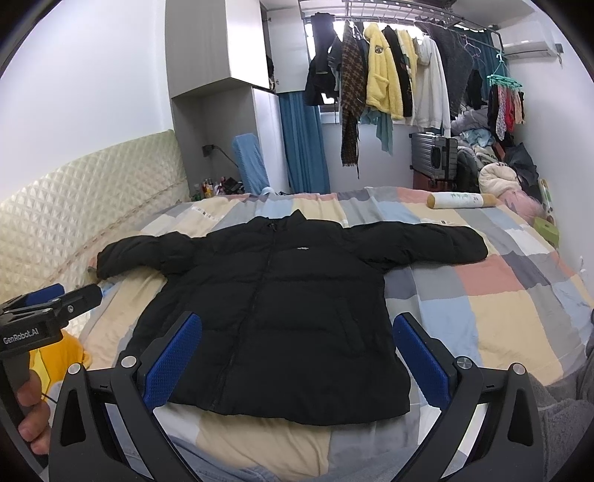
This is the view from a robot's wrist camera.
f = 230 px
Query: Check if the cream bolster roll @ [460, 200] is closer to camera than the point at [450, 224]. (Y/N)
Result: N
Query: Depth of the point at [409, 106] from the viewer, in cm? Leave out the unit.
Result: 104.3
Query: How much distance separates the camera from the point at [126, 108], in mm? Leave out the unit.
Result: 832
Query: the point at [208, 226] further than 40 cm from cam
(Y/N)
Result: Y
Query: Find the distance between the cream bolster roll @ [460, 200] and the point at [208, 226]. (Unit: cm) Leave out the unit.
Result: 112.5
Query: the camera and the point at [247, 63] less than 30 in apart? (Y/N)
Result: N
